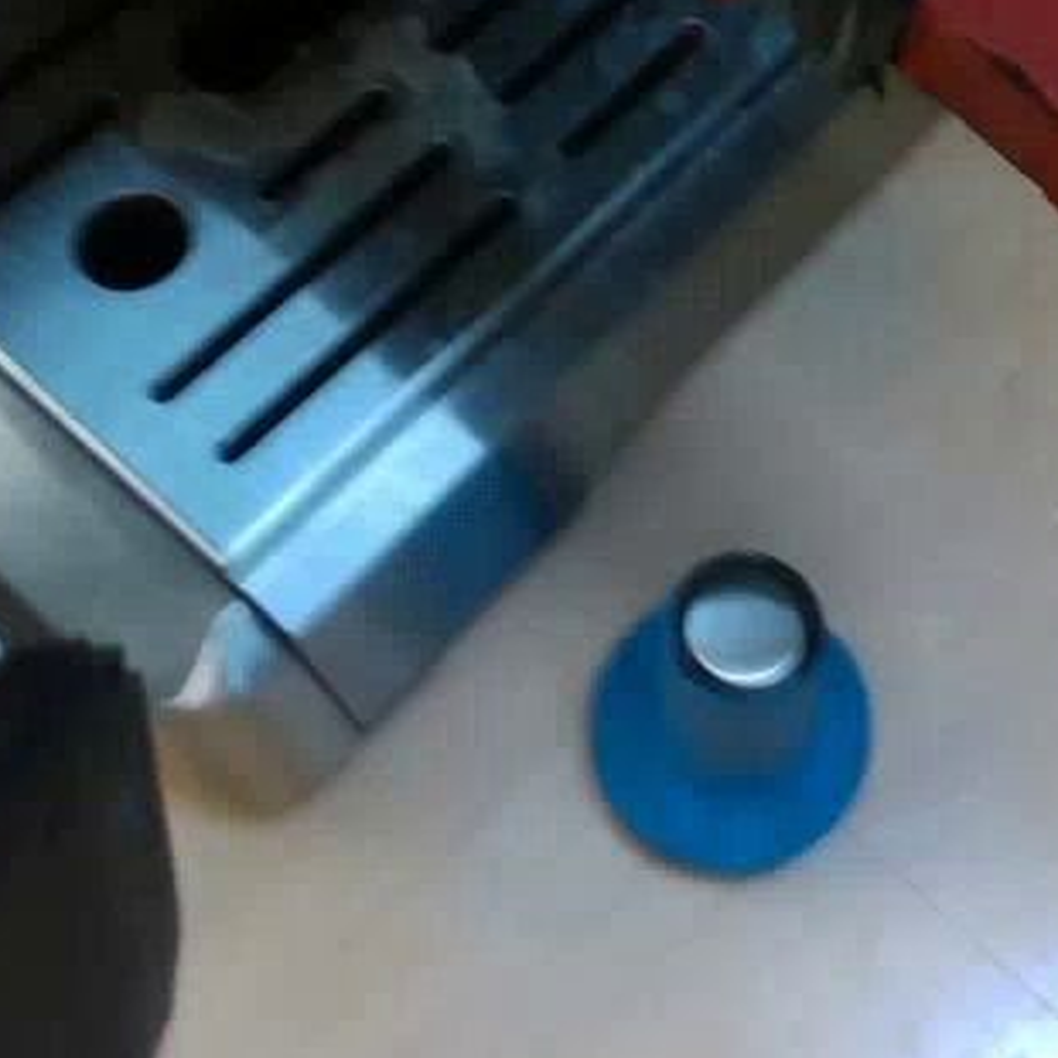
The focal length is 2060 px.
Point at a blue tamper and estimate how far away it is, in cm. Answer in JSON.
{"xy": [732, 725], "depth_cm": 32.1}
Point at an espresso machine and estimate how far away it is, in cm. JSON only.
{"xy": [247, 134], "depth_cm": 36.1}
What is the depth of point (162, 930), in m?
0.12
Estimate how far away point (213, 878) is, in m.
0.36
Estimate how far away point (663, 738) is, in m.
0.36
